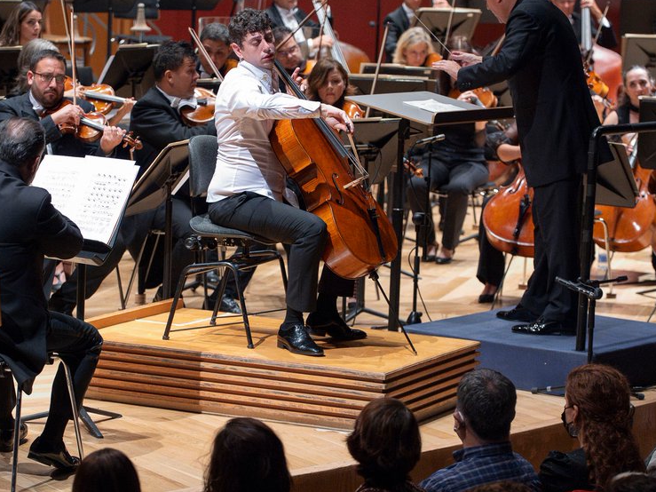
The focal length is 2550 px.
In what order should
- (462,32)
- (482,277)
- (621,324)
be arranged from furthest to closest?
(462,32), (482,277), (621,324)

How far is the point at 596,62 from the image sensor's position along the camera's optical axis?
17568 millimetres

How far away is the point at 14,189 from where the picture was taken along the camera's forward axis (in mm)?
7343

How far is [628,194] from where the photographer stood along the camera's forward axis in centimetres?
1139

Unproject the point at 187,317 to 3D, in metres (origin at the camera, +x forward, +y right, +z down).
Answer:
(10.08, -0.55, 0.28)

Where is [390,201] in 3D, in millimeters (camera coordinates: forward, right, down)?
(12462, 303, -219)

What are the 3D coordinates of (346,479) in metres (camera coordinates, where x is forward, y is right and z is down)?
(7.99, 0.06, 0.73)

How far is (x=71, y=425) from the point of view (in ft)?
28.9

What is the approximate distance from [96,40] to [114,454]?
16324mm

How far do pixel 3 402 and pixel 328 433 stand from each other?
1151 mm

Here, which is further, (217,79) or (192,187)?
(217,79)

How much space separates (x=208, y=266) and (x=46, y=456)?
1.70m

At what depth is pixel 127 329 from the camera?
9637mm

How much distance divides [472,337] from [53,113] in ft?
6.55

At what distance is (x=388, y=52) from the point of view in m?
19.4

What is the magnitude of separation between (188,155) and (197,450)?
1952mm

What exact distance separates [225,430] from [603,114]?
8567 mm

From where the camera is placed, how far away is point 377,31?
19.5 meters

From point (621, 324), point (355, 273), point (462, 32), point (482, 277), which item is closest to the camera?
point (355, 273)

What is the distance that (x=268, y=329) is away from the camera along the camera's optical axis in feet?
32.0

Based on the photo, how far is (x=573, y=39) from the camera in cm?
965

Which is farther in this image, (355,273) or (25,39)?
(25,39)

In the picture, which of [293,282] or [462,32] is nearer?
[293,282]
